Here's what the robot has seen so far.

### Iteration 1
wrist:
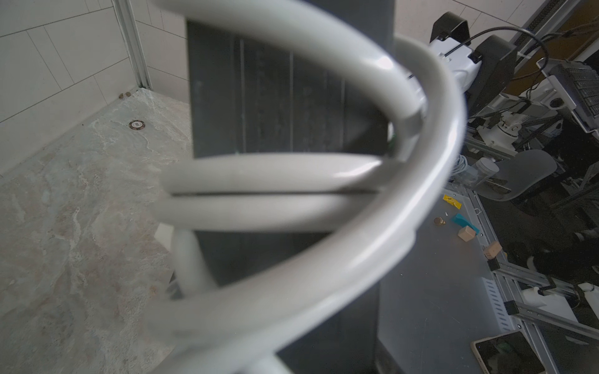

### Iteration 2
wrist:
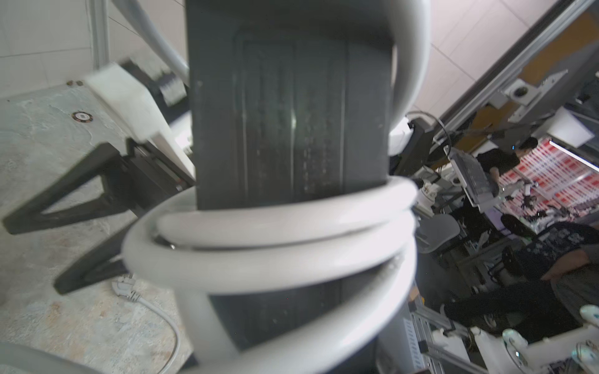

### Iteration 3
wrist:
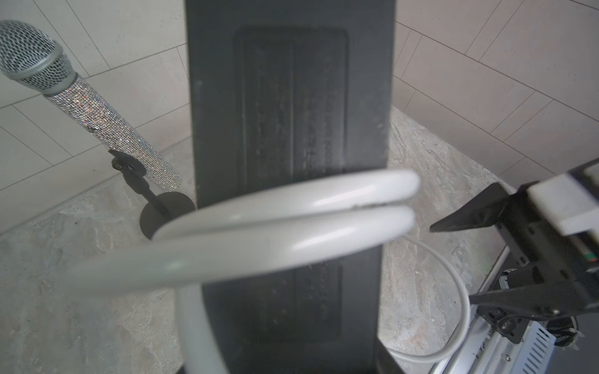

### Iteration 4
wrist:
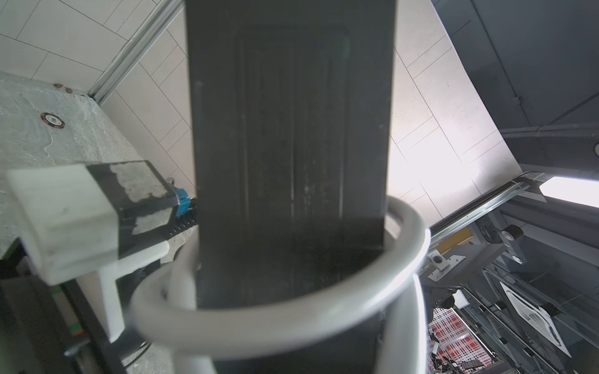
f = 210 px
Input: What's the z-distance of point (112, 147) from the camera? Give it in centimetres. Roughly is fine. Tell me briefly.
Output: I'd say 58 centimetres.
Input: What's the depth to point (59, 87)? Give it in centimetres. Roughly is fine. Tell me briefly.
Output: Its depth is about 56 centimetres.
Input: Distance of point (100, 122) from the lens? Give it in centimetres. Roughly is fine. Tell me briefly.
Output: Around 60 centimetres.
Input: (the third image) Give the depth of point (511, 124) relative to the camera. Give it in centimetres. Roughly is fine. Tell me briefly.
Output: That's 55 centimetres.
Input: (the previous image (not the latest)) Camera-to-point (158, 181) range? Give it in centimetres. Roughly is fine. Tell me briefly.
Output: I'd say 33 centimetres.
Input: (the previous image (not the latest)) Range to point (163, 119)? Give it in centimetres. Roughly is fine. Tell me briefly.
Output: Around 53 centimetres.
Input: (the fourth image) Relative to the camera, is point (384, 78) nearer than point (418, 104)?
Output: yes
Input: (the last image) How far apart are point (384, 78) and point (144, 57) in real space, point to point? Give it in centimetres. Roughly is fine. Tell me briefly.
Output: Estimated: 83 centimetres.
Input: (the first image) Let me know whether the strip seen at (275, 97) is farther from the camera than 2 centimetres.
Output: yes
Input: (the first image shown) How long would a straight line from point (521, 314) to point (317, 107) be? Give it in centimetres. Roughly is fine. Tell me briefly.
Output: Best guess: 81 centimetres.
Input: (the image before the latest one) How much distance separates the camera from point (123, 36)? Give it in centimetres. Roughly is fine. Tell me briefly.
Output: It's 39 centimetres away.
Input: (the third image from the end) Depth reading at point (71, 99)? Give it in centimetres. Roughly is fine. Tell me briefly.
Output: Around 58 centimetres.
